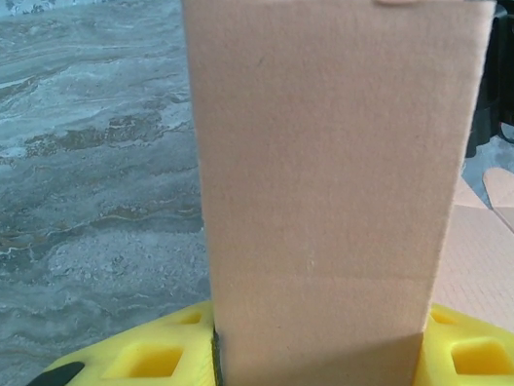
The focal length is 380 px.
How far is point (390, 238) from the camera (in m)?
0.062
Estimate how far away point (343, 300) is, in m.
0.066
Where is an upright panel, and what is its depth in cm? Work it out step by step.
Position in the image: (327, 191)
Edge pixels: (203, 202), (453, 188)
Apparent size = √((453 - 203)² + (202 - 188)²) = 250 px
True size ≈ 3.9 cm
Distance = focal length · true size / apparent size = 380 · 3.9 / 250 = 5.9 cm
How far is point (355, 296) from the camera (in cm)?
6.6
